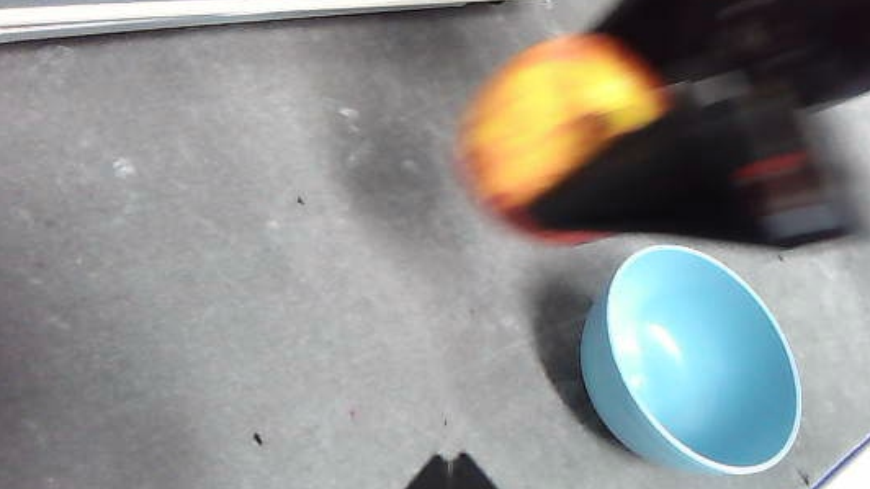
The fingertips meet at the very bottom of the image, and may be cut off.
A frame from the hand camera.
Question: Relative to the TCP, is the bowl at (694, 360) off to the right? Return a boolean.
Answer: true

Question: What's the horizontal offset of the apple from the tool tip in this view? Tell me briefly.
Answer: Roughly 0.034 meters right.

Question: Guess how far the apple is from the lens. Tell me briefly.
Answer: 0.233 meters.

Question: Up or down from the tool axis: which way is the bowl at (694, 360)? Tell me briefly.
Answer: Move down.

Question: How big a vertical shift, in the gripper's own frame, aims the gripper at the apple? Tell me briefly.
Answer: The apple is 0.038 meters up.

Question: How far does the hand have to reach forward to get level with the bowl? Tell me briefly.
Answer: About 0.282 meters, forward only.

